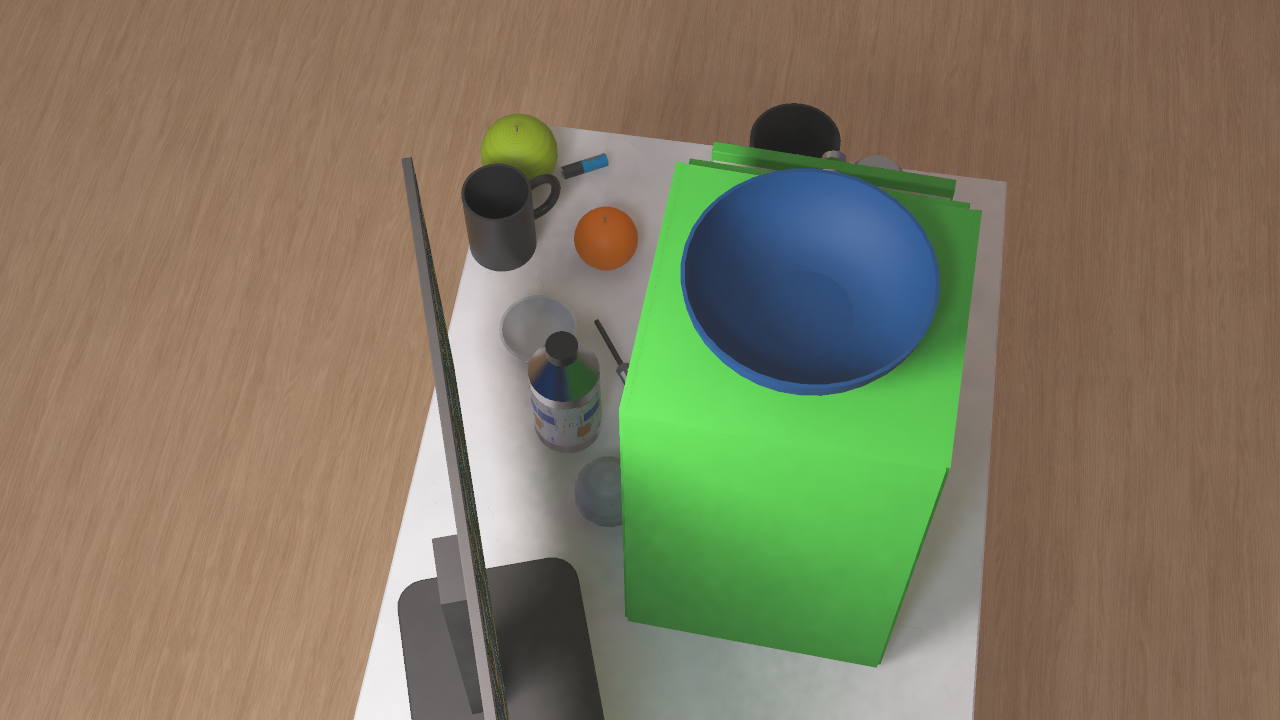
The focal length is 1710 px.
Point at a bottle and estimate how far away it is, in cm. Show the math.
Position in the image: (565, 393)
Edges: (530, 394), (600, 389)
Size in the image = sqrt((600 - 530)^2 + (394 - 389)^2) = 70 px
Actual size ≈ 6.5 cm
Depth = focal length * actual size / size in the image = 1710 * 6.5 / 70 = 158.8 cm
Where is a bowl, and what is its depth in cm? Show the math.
Position in the image: (534, 324)
Edges: (502, 342), (568, 306)
Size in the image = sqrt((568 - 502)^2 + (342 - 306)^2) = 75 px
Actual size ≈ 7.6 cm
Depth = focal length * actual size / size in the image = 1710 * 7.6 / 75 = 173.3 cm
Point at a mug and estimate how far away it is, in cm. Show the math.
Position in the image: (499, 201)
Edges: (493, 270), (515, 168)
Size in the image = sqrt((515 - 493)^2 + (270 - 168)^2) = 104 px
Actual size ≈ 10.8 cm
Depth = focal length * actual size / size in the image = 1710 * 10.8 / 104 = 177.6 cm
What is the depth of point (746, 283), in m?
1.275
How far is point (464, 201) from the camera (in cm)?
170.7
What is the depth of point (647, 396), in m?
1.235
